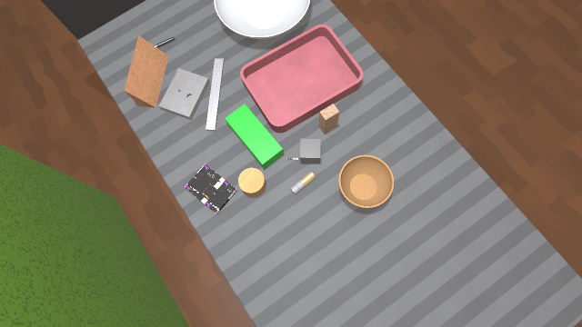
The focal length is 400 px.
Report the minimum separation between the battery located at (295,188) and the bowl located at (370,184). approximately 0.051 metres
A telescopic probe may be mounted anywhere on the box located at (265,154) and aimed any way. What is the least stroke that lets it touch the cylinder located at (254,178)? approximately 0.011 metres
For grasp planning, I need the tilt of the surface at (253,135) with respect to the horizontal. approximately 0 deg
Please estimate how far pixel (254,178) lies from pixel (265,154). approximately 0.049 metres
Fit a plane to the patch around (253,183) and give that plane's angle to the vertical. approximately 90 deg
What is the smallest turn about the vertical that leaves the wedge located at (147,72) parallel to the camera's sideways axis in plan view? approximately 83 deg
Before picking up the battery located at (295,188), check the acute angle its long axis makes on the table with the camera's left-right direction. approximately 41 deg
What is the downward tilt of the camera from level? approximately 73 deg
